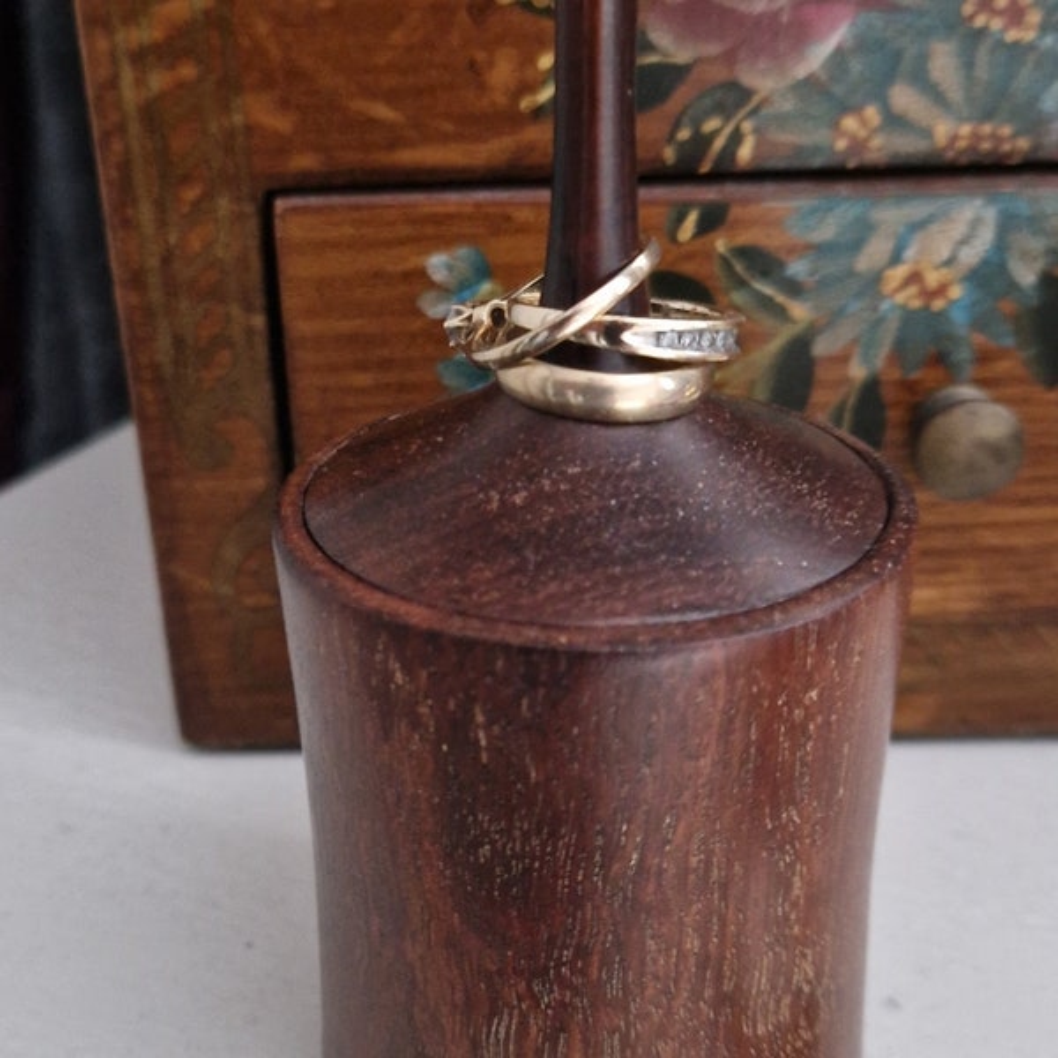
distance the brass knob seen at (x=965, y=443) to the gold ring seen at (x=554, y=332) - 79 mm
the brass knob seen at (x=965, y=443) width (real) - 13 mm
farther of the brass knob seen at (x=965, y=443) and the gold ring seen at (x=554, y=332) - the brass knob
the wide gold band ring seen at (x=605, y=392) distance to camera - 184 mm
